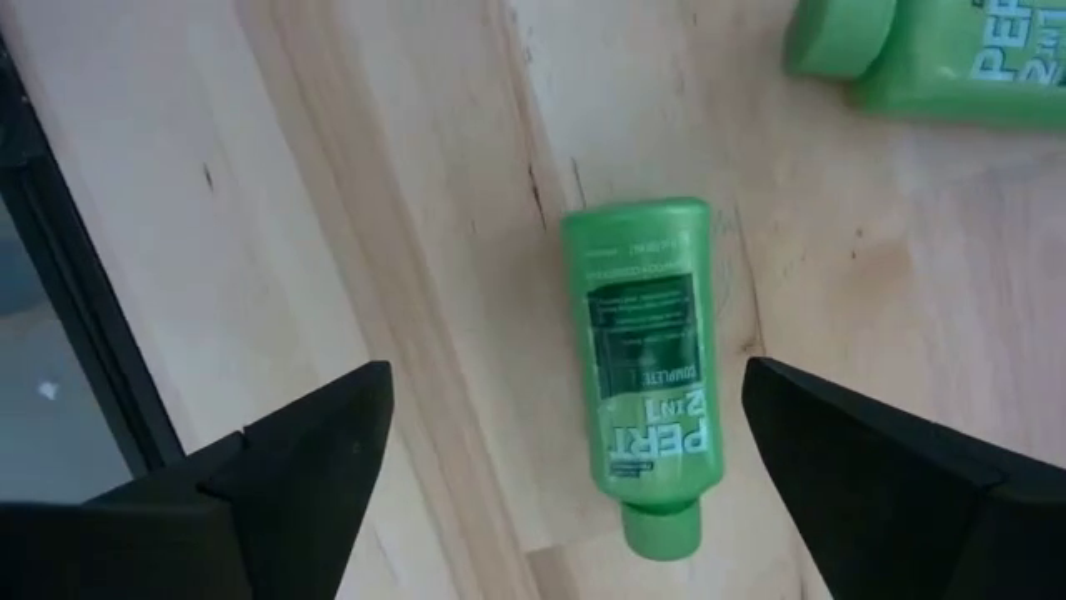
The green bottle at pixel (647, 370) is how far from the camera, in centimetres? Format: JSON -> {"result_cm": 13.4}
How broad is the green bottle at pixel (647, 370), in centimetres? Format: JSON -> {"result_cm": 3.2}
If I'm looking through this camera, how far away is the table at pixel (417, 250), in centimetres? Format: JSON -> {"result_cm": 15.9}
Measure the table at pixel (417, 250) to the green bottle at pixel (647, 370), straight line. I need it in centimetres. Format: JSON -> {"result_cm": 7.4}
